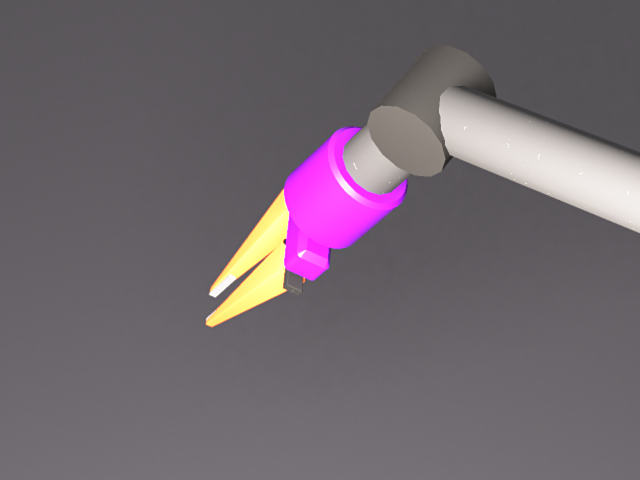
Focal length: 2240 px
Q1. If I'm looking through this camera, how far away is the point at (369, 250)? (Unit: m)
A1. 1.98

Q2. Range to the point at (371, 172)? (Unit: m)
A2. 1.45

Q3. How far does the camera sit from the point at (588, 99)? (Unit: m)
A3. 2.09

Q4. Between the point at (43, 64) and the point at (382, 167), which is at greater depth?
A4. point at (43, 64)

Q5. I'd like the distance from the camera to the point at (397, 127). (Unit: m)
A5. 1.40

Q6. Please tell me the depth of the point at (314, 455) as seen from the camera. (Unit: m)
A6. 1.84

